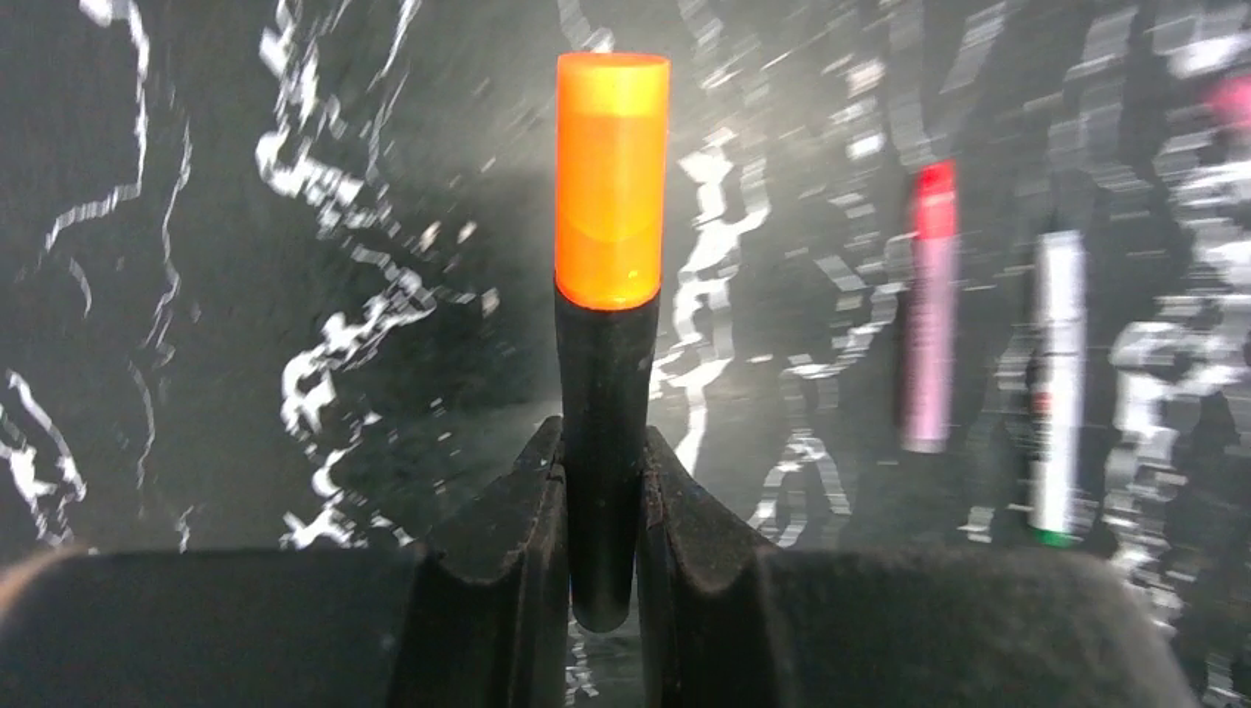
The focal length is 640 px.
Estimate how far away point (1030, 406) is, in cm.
25.3
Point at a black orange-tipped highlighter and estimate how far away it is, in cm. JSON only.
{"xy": [610, 84], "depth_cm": 8.0}
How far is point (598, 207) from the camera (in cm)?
8.6
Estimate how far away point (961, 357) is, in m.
0.24
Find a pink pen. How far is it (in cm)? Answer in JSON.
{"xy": [936, 242], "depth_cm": 22.2}
